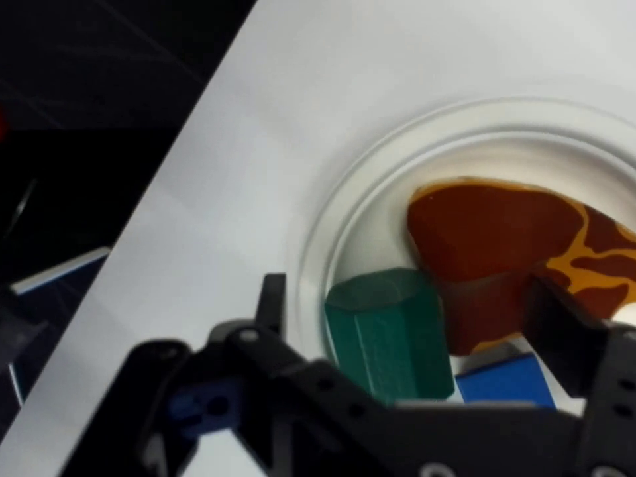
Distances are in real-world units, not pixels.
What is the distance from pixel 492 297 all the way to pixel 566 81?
0.267ft

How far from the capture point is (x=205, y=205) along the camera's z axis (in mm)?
199

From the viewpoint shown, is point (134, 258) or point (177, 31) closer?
point (134, 258)

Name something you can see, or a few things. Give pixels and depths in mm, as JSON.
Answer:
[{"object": "white plate", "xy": [501, 114], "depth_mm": 176}, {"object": "blue block", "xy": [505, 380], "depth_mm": 181}, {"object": "pizza slice", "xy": [489, 225], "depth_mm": 172}, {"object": "green block", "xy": [383, 344], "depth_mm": 163}]

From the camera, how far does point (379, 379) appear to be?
0.17 metres

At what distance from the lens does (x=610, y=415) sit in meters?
0.08

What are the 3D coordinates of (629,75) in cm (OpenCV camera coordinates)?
(10.9, -5.7, 17.2)

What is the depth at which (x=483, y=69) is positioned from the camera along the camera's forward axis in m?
0.18

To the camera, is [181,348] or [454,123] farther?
[454,123]

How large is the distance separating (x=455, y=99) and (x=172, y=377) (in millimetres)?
138

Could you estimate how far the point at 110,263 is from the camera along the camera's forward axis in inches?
8.24

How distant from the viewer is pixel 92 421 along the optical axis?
0.292 feet

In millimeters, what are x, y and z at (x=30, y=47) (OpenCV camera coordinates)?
(-592, -394, 996)

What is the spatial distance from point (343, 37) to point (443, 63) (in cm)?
3.8

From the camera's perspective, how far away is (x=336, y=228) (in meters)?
0.20

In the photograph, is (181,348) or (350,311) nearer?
(181,348)

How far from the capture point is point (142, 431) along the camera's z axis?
0.280 ft

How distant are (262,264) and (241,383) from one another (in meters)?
0.09
